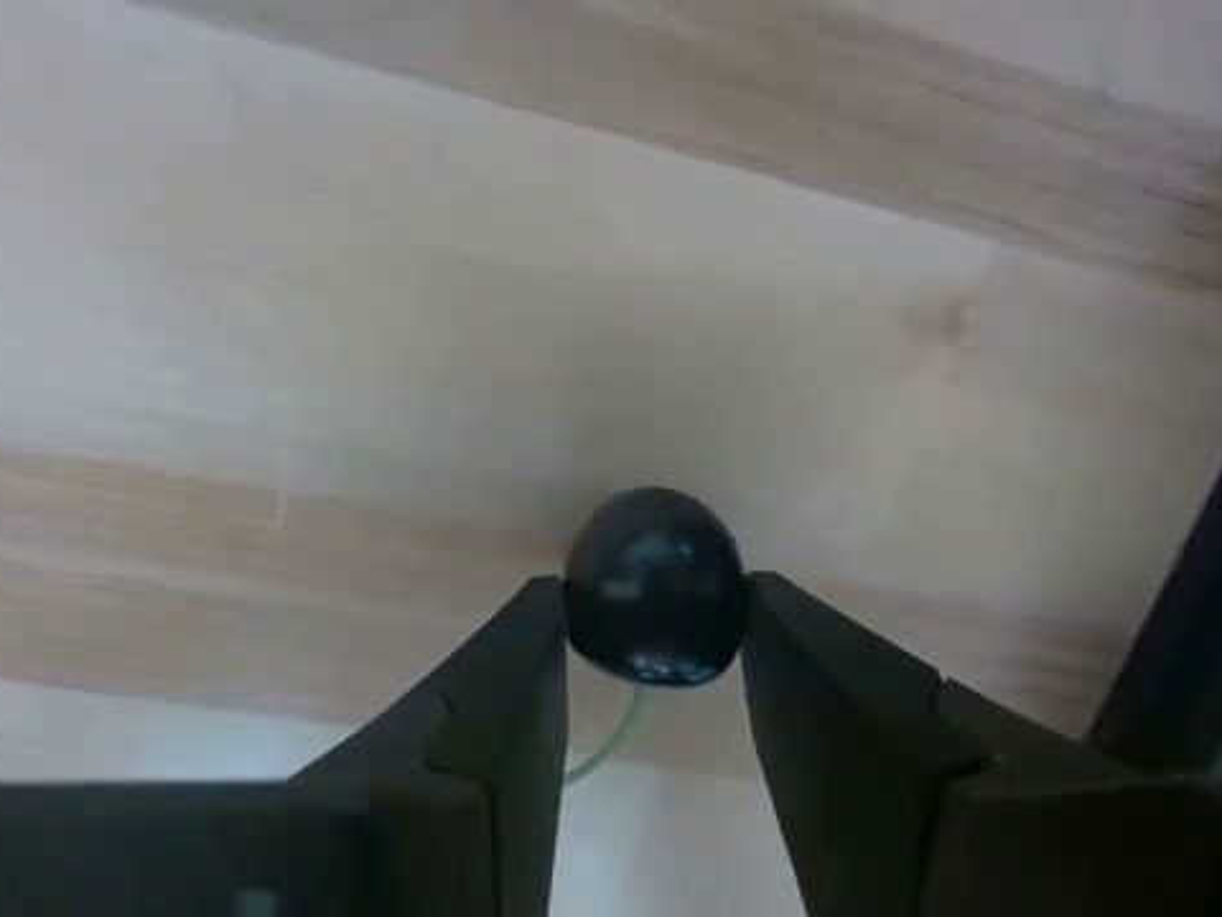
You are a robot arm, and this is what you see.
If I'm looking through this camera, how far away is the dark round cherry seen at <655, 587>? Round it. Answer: approx. 10 cm
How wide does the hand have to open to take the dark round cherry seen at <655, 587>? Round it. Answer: approx. 2 cm
